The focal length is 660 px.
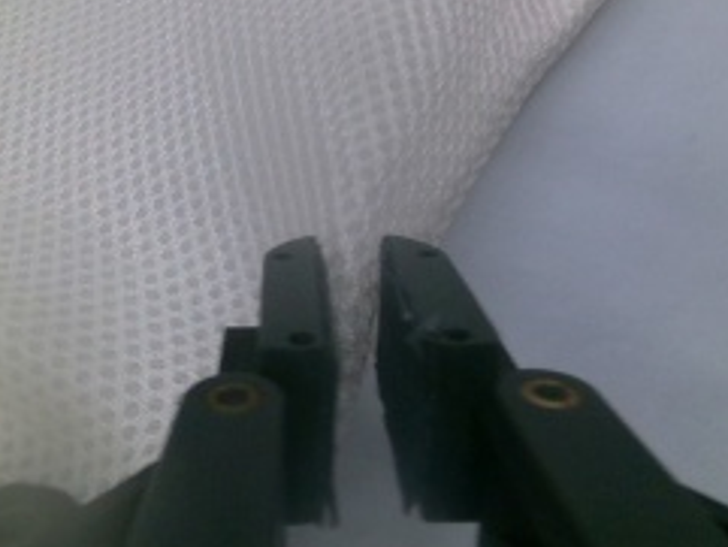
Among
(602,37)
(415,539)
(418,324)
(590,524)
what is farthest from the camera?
(602,37)

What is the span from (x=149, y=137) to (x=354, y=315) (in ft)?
0.215

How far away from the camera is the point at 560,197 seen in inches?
6.25

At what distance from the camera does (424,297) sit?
8.6 centimetres

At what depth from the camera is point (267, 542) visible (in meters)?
0.051

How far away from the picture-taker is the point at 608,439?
0.064 m

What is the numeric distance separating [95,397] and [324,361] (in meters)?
0.043

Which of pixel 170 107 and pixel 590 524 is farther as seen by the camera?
pixel 170 107

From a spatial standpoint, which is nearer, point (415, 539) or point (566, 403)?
point (566, 403)

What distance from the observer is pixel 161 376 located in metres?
0.101

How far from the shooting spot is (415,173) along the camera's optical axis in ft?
0.426

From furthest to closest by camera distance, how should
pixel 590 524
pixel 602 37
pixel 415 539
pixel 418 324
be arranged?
pixel 602 37, pixel 415 539, pixel 418 324, pixel 590 524

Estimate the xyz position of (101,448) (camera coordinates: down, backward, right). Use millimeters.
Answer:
(26, -95, -39)

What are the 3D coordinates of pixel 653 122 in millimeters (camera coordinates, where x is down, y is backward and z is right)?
(-37, -168, 71)

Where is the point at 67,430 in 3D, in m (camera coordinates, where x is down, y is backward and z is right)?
(0.024, -0.096, -0.045)

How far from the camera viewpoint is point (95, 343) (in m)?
0.104

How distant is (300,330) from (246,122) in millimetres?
74

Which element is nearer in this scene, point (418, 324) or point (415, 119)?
point (418, 324)

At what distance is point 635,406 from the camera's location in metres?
0.136

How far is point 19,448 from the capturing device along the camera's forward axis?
94 mm

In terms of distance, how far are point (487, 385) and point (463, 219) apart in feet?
0.265

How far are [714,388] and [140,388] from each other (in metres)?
0.110

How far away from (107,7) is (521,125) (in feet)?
0.365
